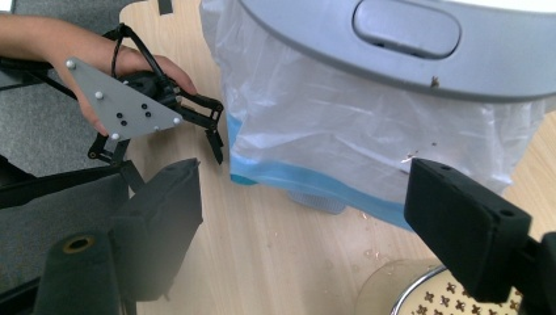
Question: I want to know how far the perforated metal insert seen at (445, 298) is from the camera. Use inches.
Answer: Its depth is about 8.2 inches.

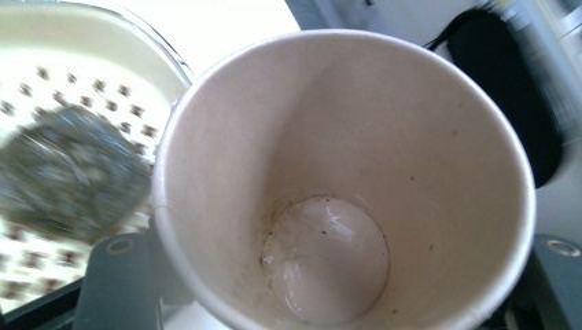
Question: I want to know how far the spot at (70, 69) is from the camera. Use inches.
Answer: Its depth is about 5.7 inches.

